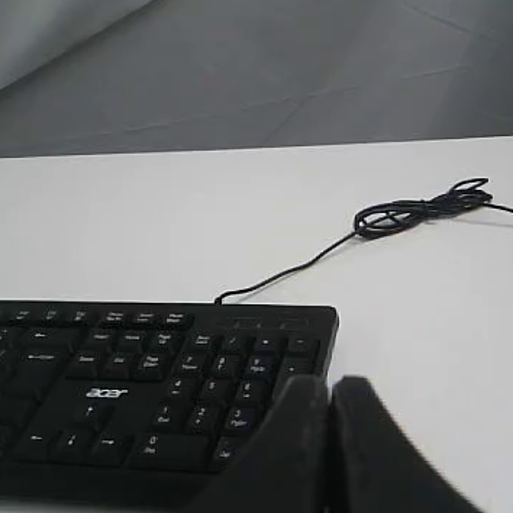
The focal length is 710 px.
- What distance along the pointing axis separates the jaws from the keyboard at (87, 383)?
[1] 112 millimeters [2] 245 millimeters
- 2
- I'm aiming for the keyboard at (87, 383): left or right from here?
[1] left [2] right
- 1
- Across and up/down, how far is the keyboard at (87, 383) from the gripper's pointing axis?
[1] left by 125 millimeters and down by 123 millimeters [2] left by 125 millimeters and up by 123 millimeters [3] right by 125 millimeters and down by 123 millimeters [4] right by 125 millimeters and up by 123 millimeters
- 1
